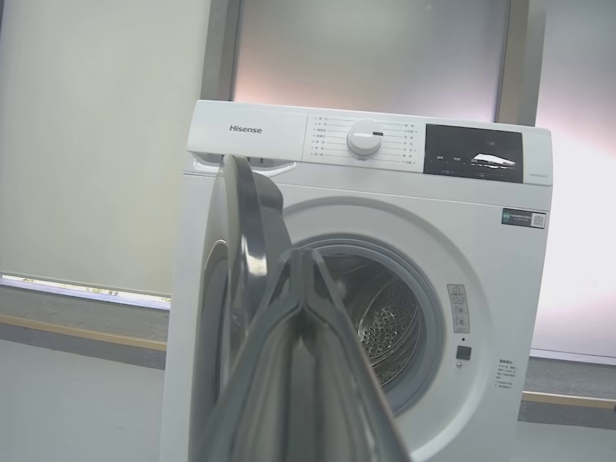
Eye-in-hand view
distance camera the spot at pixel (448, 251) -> about 0.520 m
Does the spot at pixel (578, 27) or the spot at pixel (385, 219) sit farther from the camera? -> the spot at pixel (578, 27)
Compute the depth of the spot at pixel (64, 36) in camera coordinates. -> about 1.459 m
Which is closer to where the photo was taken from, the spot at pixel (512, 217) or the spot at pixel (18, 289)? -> the spot at pixel (512, 217)
